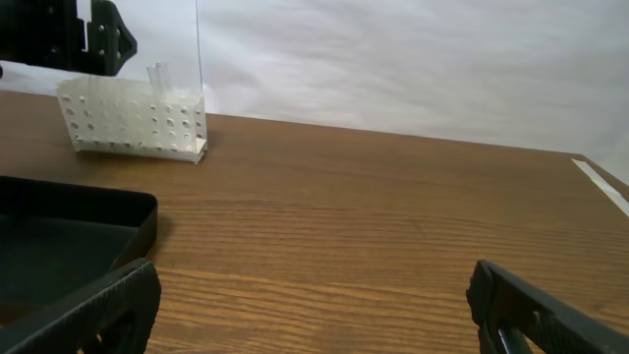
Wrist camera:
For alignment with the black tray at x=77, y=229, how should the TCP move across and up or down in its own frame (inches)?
9.8 inches to the left / 5.1 inches down
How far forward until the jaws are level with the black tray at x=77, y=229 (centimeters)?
About 19.0 centimeters
